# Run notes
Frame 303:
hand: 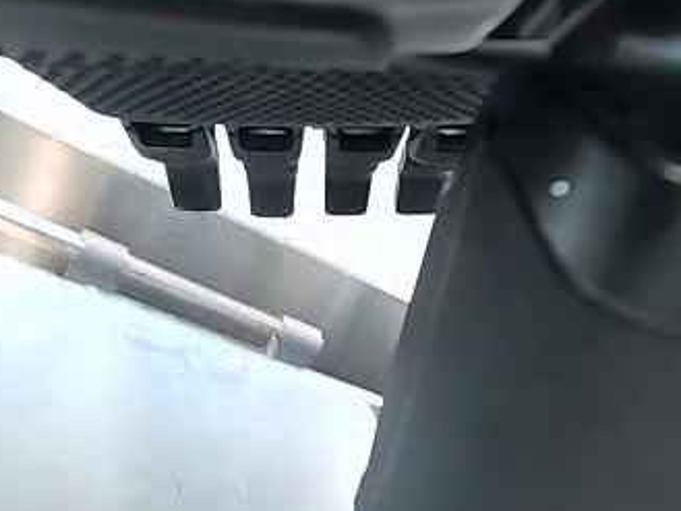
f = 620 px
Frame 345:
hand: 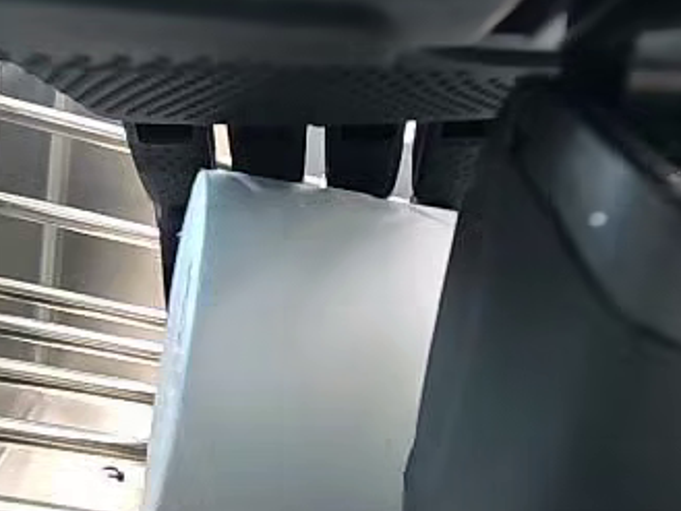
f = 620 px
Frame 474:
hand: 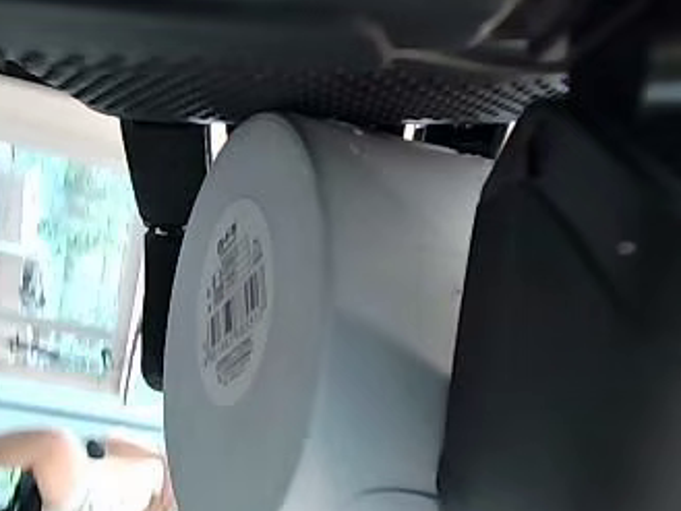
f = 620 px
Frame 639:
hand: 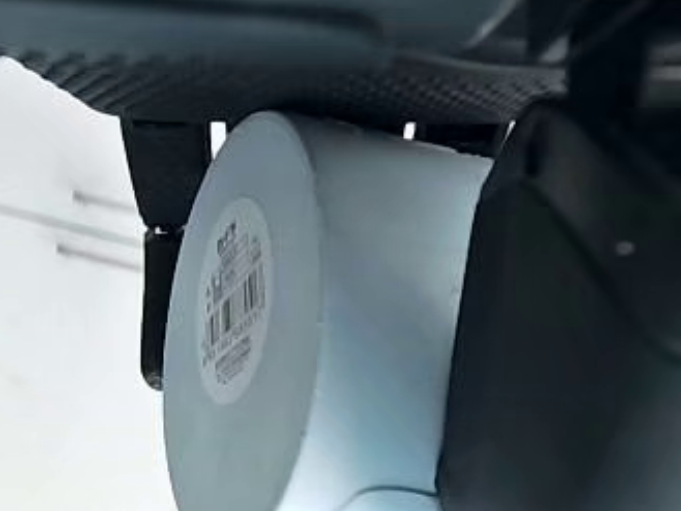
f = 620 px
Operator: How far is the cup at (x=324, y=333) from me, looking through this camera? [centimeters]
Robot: 6.8
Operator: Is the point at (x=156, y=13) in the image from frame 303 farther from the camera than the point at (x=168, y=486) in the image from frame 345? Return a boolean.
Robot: false
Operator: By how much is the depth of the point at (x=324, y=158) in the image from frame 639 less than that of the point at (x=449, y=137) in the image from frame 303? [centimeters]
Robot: 2.1
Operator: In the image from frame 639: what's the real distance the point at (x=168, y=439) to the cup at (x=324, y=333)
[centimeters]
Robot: 4.9
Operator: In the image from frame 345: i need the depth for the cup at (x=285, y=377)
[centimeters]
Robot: 8.1
